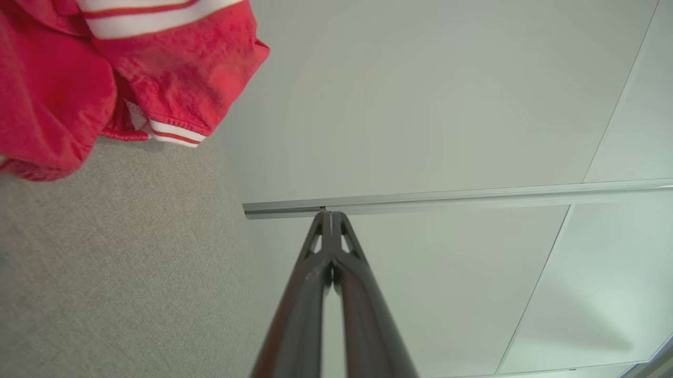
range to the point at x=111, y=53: 5 inches
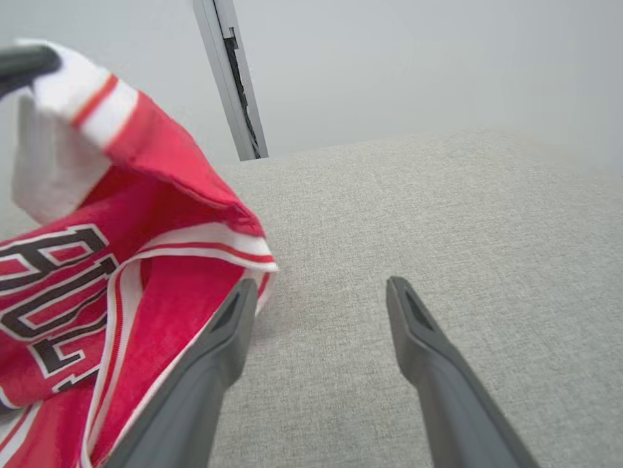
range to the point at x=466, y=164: 12 inches
